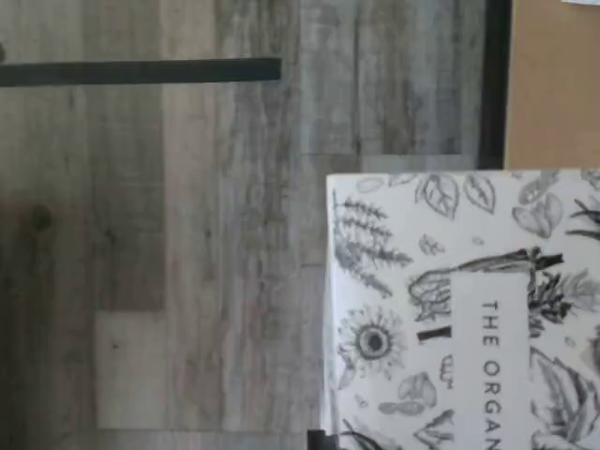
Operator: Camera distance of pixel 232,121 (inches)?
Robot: It's roughly 19.1 in from the lens.
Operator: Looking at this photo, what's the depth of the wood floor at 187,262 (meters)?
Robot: It's 0.498 m away.
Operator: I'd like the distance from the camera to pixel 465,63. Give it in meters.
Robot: 0.472 m from the camera.
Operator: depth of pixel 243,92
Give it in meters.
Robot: 0.482 m or so.
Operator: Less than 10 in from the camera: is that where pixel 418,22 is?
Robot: Nope.
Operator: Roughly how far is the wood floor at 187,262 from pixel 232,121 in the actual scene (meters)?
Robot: I'd say 0.129 m.
